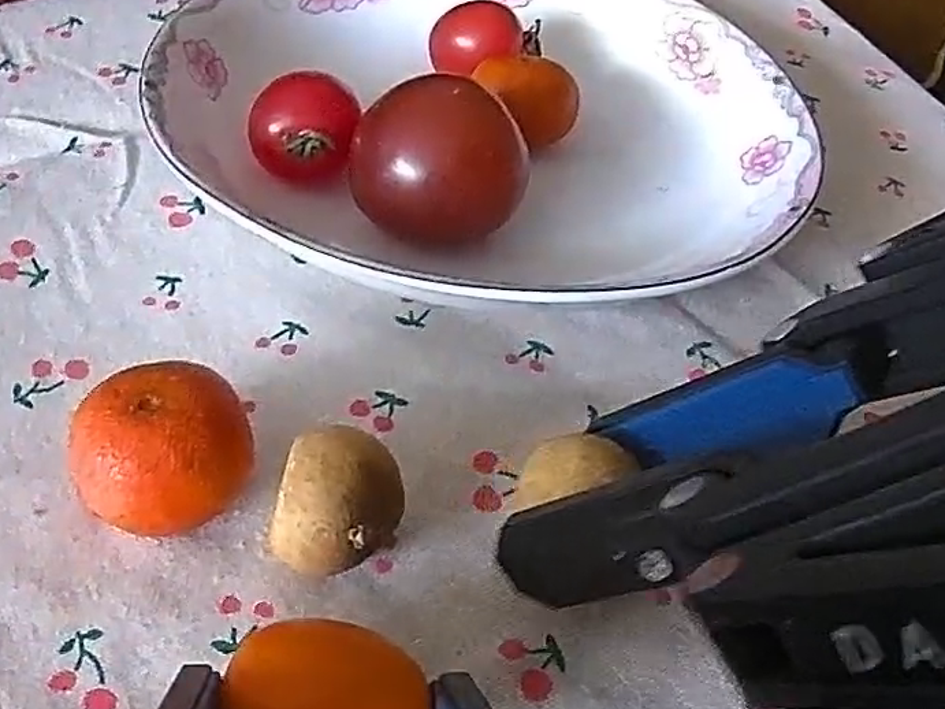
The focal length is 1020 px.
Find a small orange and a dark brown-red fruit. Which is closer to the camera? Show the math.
Small orange: pixel (162, 448), depth ≈ 18.2 cm
Dark brown-red fruit: pixel (435, 158), depth ≈ 22.4 cm
Depths: 18.2 < 22.4
Answer: small orange
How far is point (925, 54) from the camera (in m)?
0.535
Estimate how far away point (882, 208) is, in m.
0.280
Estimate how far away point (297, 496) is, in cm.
18.2
